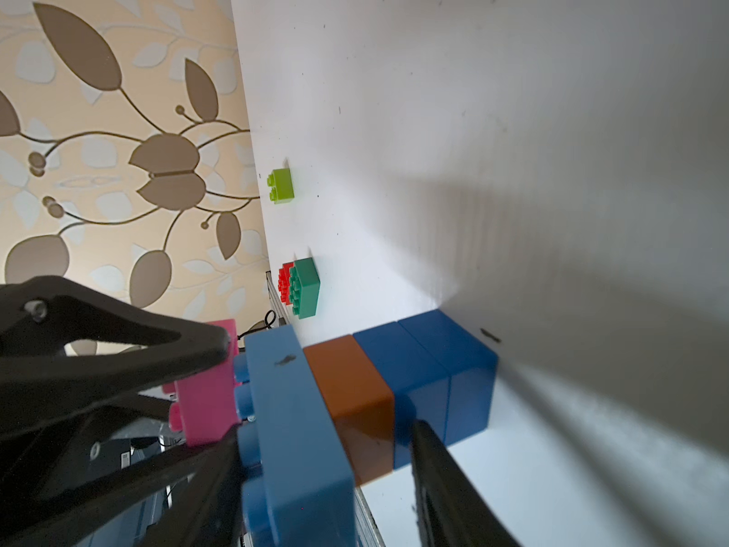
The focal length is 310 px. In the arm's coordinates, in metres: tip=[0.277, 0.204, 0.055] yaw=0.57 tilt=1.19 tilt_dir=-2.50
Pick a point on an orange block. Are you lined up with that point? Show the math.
Orange block: pixel (359, 397)
Where the gripper would land if lowered straight down: (464, 388)
Error right in the image ≈ 0.005 m, ignoring height (the point only appears left of the landing spot because of the viewpoint)
Error up in the image ≈ 0.023 m, ignoring height (the point only appears below the landing spot because of the viewpoint)
Image right, in the arm's axes = (cos(yaw), sin(yaw)) = (cos(0.57), sin(0.57)) = (0.842, 0.540)
Image up, in the arm's axes = (-sin(yaw), cos(yaw)) = (-0.540, 0.842)
Move = error right × image right + error up × image up = 0.005 × (0.842, 0.540) + 0.023 × (-0.540, 0.842) = (-0.008, 0.022) m
New position = tip + move = (0.277, 0.204) + (-0.008, 0.022) = (0.269, 0.226) m
Length of the move = √((-0.008)² + 0.022²) = 0.023 m
Lined up (within 0.02 m)? 0.023 ≥ 0.02, so no
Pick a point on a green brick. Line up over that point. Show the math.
Green brick: pixel (305, 276)
Where the gripper would land if lowered straight down: (464, 388)
Error right in the image ≈ -0.183 m
Error up in the image ≈ -0.060 m, ignoring height (the point only appears above the landing spot because of the viewpoint)
Image right, in the arm's axes = (cos(yaw), sin(yaw)) = (cos(0.57), sin(0.57)) = (0.842, 0.540)
Image up, in the arm's axes = (-sin(yaw), cos(yaw)) = (-0.540, 0.842)
Move = error right × image right + error up × image up = -0.183 × (0.842, 0.540) + (-0.060) × (-0.540, 0.842) = (-0.122, -0.149) m
New position = tip + move = (0.277, 0.204) + (-0.122, -0.149) = (0.155, 0.055) m
Length of the move = √((-0.122)² + (-0.149)²) = 0.193 m
Lined up to begin with (within 0.02 m)? 0.193 ≥ 0.02, so no
